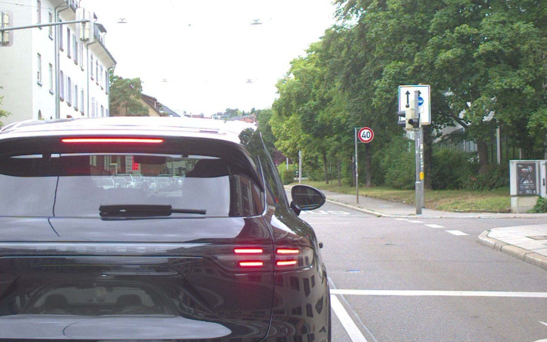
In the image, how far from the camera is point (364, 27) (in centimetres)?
5461

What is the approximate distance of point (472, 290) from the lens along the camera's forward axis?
14.5m

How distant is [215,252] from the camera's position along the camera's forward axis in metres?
5.34

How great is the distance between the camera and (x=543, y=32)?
40729 mm

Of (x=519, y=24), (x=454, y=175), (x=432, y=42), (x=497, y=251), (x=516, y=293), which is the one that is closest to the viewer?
(x=516, y=293)

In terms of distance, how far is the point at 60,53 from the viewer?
74.1 meters

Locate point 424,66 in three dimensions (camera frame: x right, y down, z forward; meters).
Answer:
(5.01, -3.42, 43.11)

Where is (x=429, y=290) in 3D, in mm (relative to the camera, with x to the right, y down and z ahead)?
(1738, 1324, 14537)

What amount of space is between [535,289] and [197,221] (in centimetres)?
1011

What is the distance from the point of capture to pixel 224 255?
17.8 feet

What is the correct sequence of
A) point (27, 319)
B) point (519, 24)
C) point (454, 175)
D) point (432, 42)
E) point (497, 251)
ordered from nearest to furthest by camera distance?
point (27, 319)
point (497, 251)
point (519, 24)
point (432, 42)
point (454, 175)

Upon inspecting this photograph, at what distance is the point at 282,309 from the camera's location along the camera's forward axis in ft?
17.6

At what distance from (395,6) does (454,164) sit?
11.5 meters

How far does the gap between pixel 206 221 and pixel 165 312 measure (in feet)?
1.33

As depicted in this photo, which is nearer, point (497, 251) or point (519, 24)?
point (497, 251)

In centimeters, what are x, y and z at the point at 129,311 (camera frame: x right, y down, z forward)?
(-58, 57, 528)

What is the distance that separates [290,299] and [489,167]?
1955 inches

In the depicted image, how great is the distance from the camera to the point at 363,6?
2091 inches

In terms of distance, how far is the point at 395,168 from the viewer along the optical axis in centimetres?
7271

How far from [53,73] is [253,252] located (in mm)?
67300

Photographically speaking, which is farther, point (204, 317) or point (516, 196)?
point (516, 196)

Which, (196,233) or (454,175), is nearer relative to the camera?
(196,233)

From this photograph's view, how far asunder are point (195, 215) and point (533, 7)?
38568mm
